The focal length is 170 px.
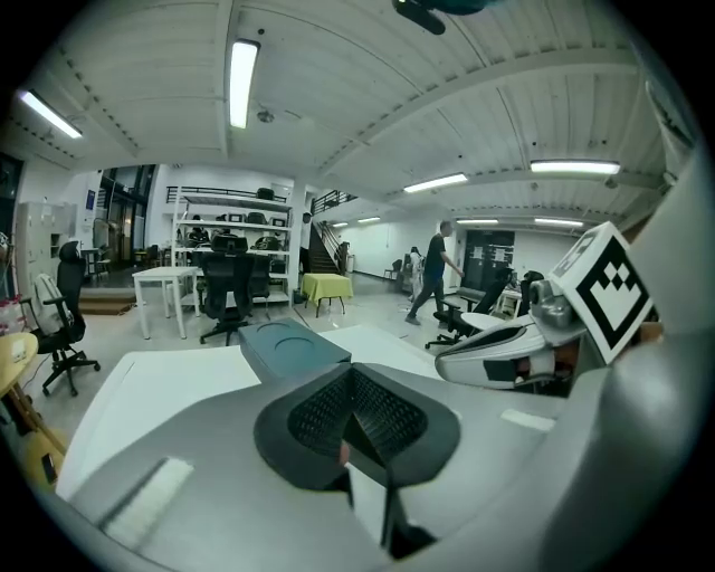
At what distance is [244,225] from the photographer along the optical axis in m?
2.356

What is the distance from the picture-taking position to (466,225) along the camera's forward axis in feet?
18.520

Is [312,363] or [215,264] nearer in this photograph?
[312,363]

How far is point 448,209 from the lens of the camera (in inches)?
190.41

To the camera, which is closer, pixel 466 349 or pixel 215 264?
pixel 466 349

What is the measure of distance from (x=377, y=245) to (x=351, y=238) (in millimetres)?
1202

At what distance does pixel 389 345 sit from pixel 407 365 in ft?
0.347

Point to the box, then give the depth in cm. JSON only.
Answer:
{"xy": [294, 346], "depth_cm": 32.9}

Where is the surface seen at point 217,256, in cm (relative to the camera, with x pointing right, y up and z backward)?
(-118.0, 23.7, -122.8)

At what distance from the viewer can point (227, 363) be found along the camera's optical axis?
1.046 feet

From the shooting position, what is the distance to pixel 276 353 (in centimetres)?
29.6

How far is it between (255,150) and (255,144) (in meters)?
0.216

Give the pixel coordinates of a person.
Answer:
[430, 284]

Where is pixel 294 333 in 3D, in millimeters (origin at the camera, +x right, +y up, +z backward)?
(-140, -120, -383)

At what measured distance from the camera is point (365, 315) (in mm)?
3127

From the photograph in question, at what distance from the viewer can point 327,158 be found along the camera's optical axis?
280.6 centimetres

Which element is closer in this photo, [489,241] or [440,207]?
[440,207]

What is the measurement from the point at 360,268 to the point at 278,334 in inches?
264.05

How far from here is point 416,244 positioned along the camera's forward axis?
527.4 cm
